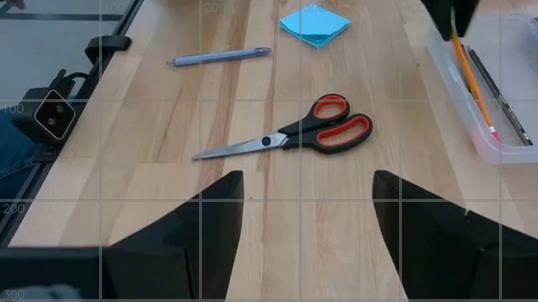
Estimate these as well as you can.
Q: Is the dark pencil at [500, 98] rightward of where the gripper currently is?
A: Yes.
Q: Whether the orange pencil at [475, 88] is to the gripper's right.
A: Yes.
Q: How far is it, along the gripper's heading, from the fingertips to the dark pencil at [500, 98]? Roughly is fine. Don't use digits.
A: Twenty-six centimetres.
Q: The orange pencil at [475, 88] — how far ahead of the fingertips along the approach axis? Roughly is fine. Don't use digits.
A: Twenty-six centimetres.
